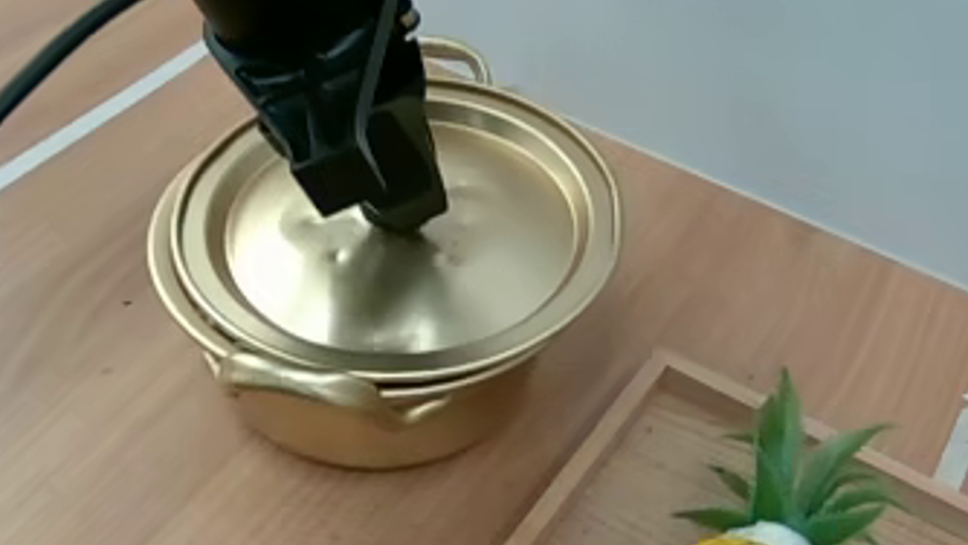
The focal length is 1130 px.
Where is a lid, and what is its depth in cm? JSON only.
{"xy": [459, 297], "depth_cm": 40.8}
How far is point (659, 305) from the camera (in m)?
0.523
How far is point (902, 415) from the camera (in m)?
0.493
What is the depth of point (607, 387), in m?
0.486
